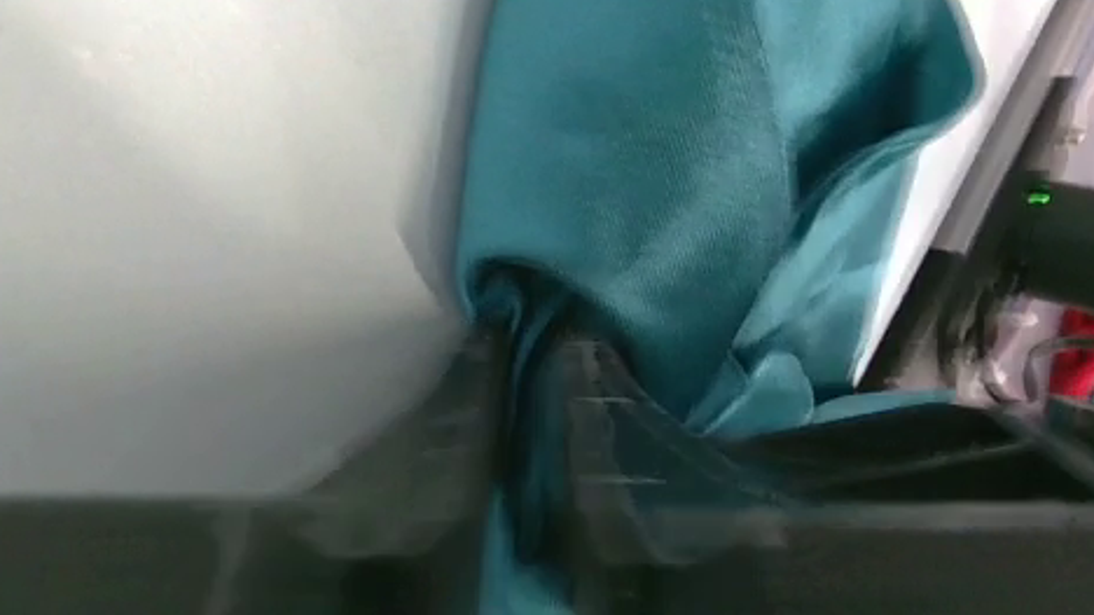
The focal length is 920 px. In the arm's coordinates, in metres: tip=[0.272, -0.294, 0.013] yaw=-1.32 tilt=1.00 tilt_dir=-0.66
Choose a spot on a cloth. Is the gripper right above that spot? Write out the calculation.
Cloth: at (725, 57)
Going straight down, the gripper lands at: (522, 342)
Offset right in the picture ≈ 0.034 m
Offset up in the picture ≈ 0.043 m
Picture right, in the arm's axes = (cos(yaw), sin(yaw)) = (cos(-1.32), sin(-1.32)) = (0.248, -0.969)
Picture up, in the arm's axes = (-sin(yaw), cos(yaw)) = (0.969, 0.248)
Move = offset right × picture right + offset up × picture up = 0.034 × (0.248, -0.969) + 0.043 × (0.969, 0.248) = (0.050, -0.022) m
New position = tip + move = (0.272, -0.294) + (0.050, -0.022) = (0.322, -0.316) m
Distance to move = √(0.050² + (-0.022)²) = 0.055 m
Lined up (within 0.02 m)? 0.055 ≥ 0.02, so no
